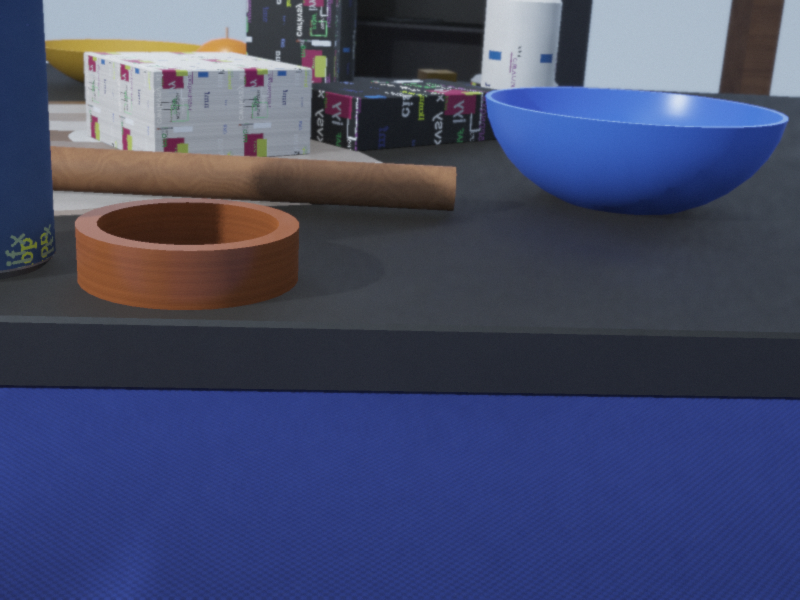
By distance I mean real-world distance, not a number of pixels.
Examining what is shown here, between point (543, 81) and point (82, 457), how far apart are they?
1300mm

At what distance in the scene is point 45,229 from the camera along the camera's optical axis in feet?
1.440

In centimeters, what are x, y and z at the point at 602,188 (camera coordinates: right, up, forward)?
(11.4, 6.3, 58.1)

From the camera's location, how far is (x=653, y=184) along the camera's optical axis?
1.869 ft

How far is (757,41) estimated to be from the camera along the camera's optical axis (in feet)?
8.996

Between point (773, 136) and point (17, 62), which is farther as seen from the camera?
point (773, 136)

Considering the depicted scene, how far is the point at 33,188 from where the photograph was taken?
0.427m

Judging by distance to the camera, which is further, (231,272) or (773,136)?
(773,136)

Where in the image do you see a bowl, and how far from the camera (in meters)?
[632,151], 0.555 meters

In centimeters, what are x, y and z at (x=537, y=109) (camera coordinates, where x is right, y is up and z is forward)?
(9.3, 12.9, 69.9)

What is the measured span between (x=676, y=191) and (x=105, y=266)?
323 mm

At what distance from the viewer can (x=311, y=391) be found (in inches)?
15.98

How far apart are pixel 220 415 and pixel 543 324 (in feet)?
5.731

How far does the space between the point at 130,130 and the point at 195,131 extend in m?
0.049

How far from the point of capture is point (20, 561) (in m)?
1.555

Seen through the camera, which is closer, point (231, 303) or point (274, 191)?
point (231, 303)

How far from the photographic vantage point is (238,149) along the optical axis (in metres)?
0.709

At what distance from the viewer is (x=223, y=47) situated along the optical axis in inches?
36.79
